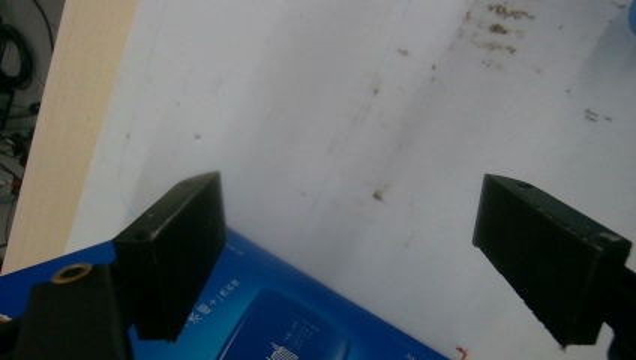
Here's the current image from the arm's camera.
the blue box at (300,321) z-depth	20.3 cm
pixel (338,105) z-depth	24.0 cm
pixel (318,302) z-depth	23.3 cm
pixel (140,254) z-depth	6.6 cm
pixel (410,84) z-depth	22.7 cm
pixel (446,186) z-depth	23.0 cm
